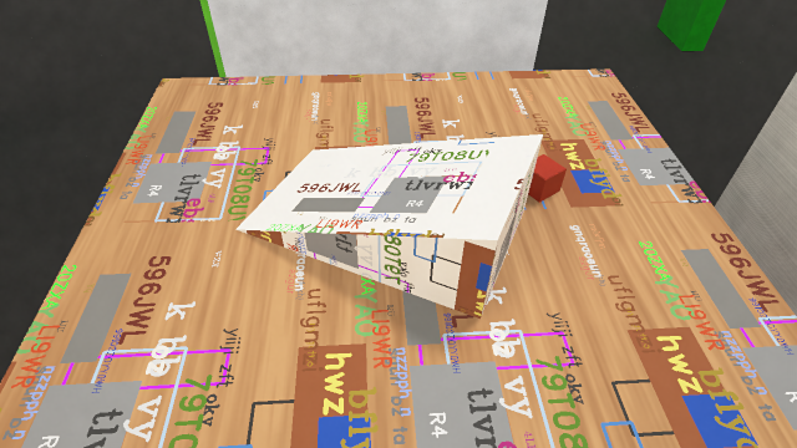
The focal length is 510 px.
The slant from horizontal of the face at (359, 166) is 21°.
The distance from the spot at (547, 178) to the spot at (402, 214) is 0.135 m.
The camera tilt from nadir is 45°.
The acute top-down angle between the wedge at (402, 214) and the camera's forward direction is 66°.
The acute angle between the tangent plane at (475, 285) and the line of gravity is 0°.
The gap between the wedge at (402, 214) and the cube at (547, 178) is 0.019 m.
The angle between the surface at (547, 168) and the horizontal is 0°.
